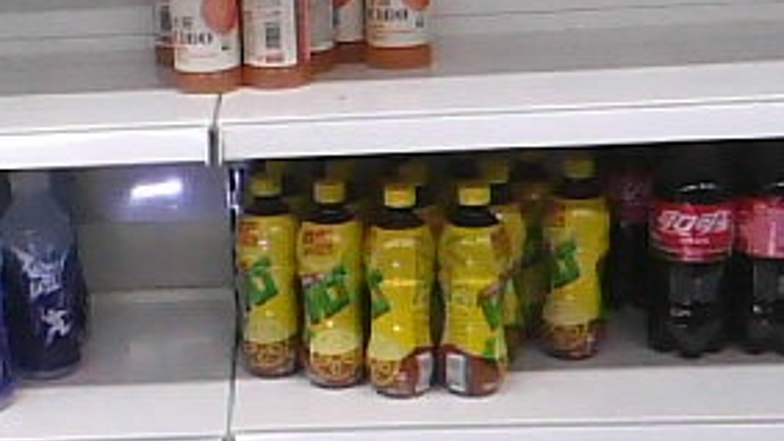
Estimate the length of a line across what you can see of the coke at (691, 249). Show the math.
Actual size ~ 7.7 cm
Edges: (649, 249), (732, 249)
Apparent size = 732 - 649 = 83 px
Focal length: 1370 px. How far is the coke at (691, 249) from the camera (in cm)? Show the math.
Depth = focal length * actual size / apparent size = 1370 * 7.7 / 83 = 127.1 cm
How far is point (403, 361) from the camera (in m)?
1.298
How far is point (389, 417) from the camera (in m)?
1.280
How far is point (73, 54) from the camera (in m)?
1.475
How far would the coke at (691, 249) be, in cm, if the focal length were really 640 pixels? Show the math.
Depth = focal length * actual size / apparent size = 640 * 7.7 / 83 = 59.4 cm
